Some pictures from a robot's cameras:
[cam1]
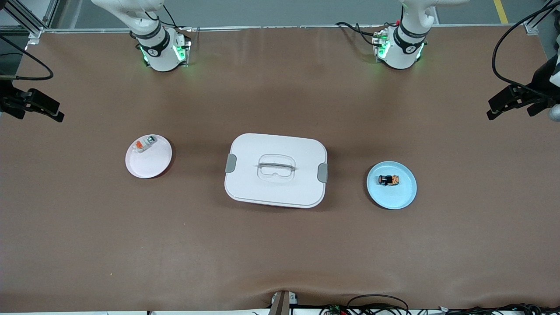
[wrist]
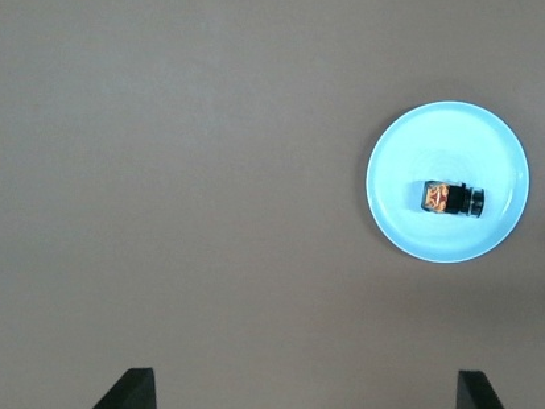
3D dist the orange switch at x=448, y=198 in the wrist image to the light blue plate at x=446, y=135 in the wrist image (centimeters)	7.7
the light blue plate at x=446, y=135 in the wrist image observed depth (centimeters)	59.5
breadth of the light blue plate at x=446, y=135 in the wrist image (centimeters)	18.5
